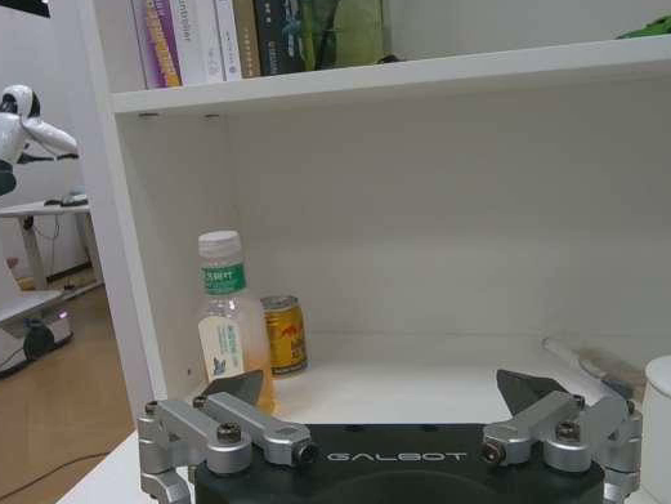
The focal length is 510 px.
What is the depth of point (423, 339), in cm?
71.4
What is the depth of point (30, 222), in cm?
329.3
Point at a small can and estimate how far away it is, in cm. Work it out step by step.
Pixel: (282, 311)
Endpoints: (280, 296), (291, 372)
Span in the image = √((291 − 280)² + (372 − 296)²) = 77 px
True span ≈ 9.6 cm
Depth = focal length × true span ÷ span in the image = 510 × 9.6 ÷ 77 = 63.6 cm
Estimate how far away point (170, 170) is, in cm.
57.7
